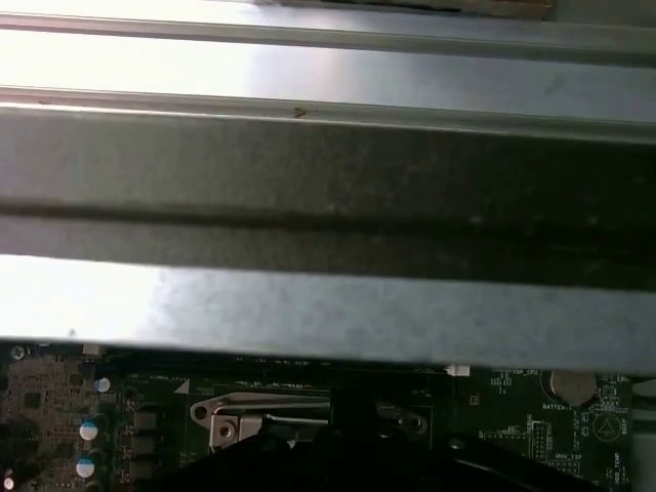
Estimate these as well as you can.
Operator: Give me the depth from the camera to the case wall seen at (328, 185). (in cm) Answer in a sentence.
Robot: The case wall seen at (328, 185) lies at roughly 3.2 centimetres from the camera.
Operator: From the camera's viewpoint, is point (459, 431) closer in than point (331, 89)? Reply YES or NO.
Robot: YES
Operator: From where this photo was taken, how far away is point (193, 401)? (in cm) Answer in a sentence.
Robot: From where the picture was taken, point (193, 401) is about 17.7 centimetres away.
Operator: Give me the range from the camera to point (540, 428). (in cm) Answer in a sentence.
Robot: From the viewpoint of this photo, point (540, 428) is 17.7 centimetres away.
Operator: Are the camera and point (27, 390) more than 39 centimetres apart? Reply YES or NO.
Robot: NO
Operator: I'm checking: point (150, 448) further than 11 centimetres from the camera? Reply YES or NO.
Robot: YES
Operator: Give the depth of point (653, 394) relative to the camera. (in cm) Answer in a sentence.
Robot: From the viewpoint of this photo, point (653, 394) is 19.4 centimetres away.
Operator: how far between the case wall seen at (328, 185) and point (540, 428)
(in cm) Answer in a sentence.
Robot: The real-world distance between the case wall seen at (328, 185) and point (540, 428) is approximately 19.3 centimetres.
